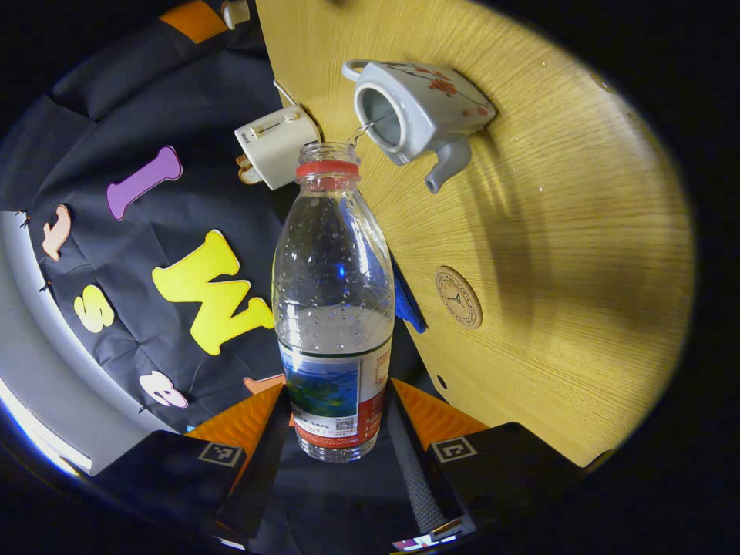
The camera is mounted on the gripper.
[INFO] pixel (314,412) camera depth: 4.1 inches
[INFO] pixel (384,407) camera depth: 4.9 inches
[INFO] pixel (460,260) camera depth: 9.3 inches
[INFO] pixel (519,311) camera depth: 7.1 inches
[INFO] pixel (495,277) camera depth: 7.6 inches
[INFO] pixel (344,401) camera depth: 4.1 inches
